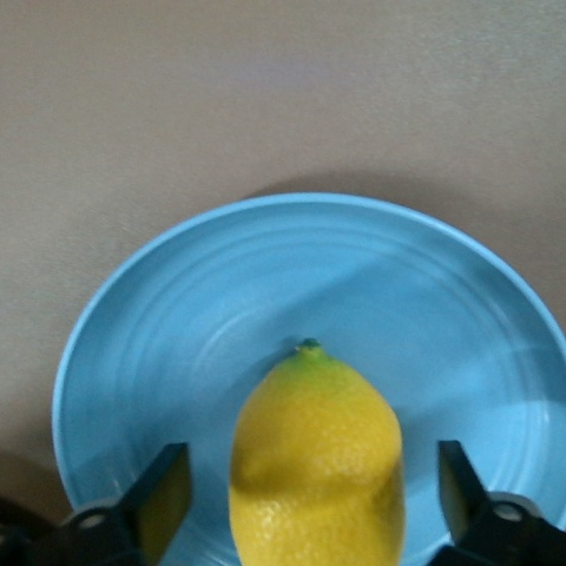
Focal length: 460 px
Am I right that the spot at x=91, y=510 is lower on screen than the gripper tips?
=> yes
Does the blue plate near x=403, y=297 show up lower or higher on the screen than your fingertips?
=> higher
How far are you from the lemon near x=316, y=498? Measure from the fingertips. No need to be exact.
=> 3 centimetres
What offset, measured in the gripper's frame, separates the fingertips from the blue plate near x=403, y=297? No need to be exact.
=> 3 centimetres to the right / 5 centimetres up / 1 centimetre forward
